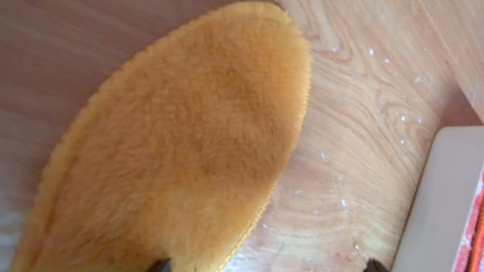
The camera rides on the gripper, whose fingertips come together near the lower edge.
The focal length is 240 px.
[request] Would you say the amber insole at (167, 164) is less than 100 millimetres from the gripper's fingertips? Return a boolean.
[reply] true
